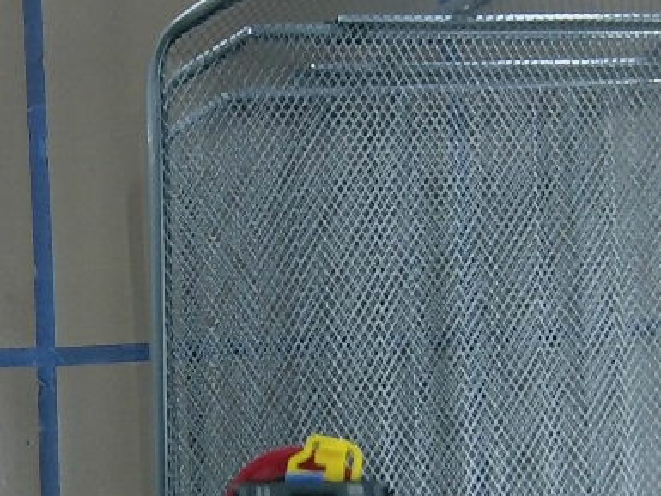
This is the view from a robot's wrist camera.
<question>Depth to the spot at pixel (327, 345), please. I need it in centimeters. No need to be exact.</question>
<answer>43</answer>
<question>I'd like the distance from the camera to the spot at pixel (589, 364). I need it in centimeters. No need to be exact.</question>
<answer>46</answer>
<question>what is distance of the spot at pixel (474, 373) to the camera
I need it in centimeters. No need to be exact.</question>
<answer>45</answer>
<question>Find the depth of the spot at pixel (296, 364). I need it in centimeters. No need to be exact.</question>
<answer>43</answer>
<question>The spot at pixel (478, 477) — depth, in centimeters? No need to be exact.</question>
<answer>44</answer>
